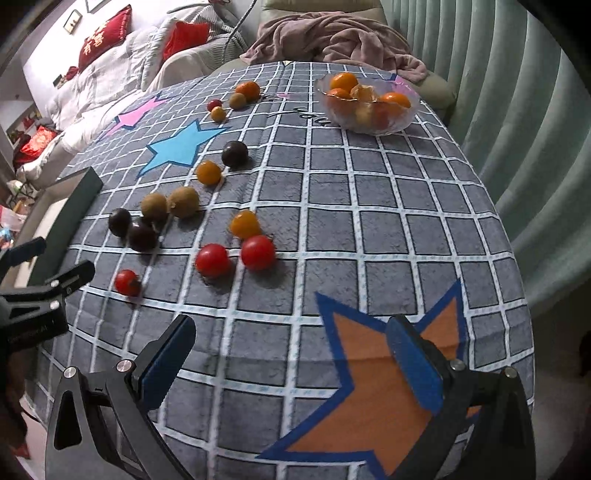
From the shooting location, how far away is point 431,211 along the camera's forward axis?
0.161m

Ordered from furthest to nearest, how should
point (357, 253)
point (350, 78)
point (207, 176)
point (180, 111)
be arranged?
point (180, 111), point (350, 78), point (207, 176), point (357, 253)

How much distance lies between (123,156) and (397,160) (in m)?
0.377

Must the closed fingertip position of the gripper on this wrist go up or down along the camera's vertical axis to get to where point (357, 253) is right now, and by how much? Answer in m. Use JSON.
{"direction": "up", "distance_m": 0.036}

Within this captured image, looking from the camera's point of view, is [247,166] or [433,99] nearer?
[247,166]

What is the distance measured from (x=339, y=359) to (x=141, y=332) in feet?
0.427

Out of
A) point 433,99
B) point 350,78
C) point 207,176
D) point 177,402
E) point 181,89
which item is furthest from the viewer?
point 433,99

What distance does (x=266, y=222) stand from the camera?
0.164m

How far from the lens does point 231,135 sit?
238 mm

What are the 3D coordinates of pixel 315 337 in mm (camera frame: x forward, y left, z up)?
(121, -14, -48)

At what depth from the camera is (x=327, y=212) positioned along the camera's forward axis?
0.166m

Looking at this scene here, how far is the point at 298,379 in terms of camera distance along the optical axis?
0.358 feet

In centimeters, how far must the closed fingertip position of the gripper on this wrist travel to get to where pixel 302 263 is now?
3.4

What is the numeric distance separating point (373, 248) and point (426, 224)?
0.054m

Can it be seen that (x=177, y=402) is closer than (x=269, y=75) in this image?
Yes

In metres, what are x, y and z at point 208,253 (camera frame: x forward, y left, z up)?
(0.134, 0.050, 0.000)

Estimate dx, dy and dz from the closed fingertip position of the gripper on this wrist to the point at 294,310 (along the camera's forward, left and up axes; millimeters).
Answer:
(1, -1, 2)

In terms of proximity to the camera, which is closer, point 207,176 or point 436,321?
point 436,321

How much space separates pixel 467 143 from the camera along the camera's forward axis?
538 mm

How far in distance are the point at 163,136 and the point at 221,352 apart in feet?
1.020

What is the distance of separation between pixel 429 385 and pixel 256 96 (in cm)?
37.9

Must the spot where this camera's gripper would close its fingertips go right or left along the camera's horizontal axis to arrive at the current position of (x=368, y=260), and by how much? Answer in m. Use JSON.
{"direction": "right", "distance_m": 0.050}

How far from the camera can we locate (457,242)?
0.144 m

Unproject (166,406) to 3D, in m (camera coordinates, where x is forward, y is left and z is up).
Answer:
(0.100, 0.076, -0.094)

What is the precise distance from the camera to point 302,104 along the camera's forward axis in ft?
0.892

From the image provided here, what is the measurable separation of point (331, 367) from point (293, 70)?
53.5 centimetres

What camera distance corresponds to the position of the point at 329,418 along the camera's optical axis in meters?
0.096
